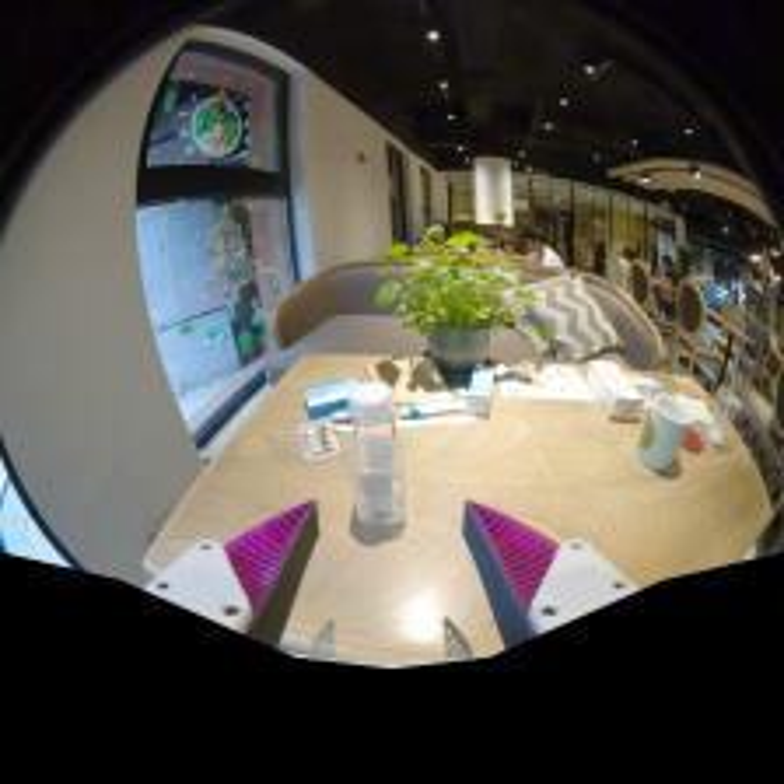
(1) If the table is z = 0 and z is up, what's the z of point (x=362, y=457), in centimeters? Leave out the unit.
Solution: 10.7
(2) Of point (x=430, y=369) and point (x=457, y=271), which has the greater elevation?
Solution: point (x=457, y=271)
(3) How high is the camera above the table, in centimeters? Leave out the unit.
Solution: 30.0
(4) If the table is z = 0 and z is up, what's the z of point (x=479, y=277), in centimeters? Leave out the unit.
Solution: 20.4
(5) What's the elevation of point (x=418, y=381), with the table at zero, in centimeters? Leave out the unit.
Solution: 1.9
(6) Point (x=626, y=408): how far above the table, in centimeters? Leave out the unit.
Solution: 2.5
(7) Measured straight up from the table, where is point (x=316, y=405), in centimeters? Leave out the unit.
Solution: 2.5
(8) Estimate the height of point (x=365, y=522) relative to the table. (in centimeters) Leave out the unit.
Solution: 0.0
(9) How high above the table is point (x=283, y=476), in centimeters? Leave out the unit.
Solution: 0.0
